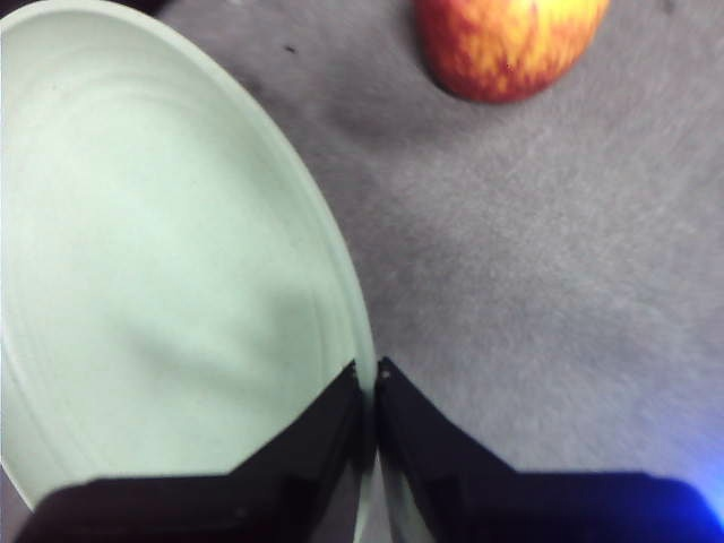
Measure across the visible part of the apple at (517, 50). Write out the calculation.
Physical size: about 6.2 cm
Opposite edges: (423, 50), (584, 50)
Apparent size = 584 - 423 = 161 px
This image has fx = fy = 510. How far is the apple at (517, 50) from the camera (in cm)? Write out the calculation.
Distance = focal length * physical size / apparent size = 510 * 6.2 / 161 = 19.6 cm
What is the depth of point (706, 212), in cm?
20.2
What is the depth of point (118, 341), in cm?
18.3
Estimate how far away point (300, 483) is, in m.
0.07
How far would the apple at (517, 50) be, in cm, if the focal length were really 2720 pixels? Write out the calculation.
Distance = focal length * physical size / apparent size = 2720 * 6.2 / 161 = 104.7 cm
